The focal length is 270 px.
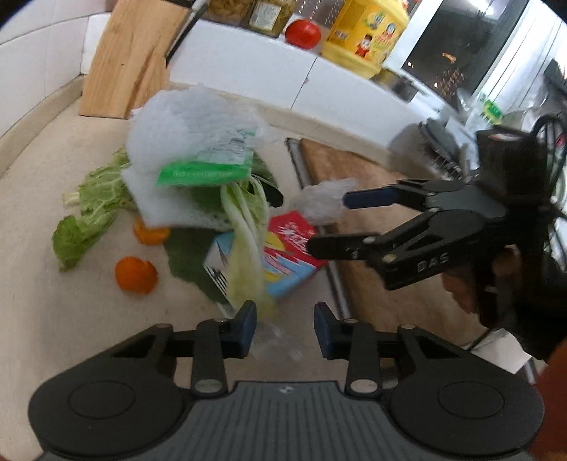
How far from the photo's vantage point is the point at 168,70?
382 millimetres

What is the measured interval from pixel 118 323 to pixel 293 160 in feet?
1.175

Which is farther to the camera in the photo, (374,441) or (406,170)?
(406,170)

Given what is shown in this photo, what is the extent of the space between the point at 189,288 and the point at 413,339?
0.634 feet

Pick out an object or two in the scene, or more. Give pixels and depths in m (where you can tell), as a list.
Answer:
- red-and-blue carton (284, 255): 0.232 m
- pale cabbage leaf (246, 262)

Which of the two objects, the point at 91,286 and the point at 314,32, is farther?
the point at 314,32

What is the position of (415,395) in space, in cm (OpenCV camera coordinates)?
(3.2, 3.7, 5.2)

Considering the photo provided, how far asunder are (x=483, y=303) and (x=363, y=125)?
508 mm

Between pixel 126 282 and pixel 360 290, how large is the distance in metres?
0.232

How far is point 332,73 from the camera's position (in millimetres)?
440

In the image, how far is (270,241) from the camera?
235 mm

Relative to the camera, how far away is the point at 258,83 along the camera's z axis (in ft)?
1.455

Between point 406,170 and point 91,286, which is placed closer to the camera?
point 91,286

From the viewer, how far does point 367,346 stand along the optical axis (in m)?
0.080

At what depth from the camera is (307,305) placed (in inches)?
10.31

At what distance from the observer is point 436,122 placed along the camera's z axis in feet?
1.705

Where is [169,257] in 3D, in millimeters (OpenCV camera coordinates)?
(-108, 11, 230)

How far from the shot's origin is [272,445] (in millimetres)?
41
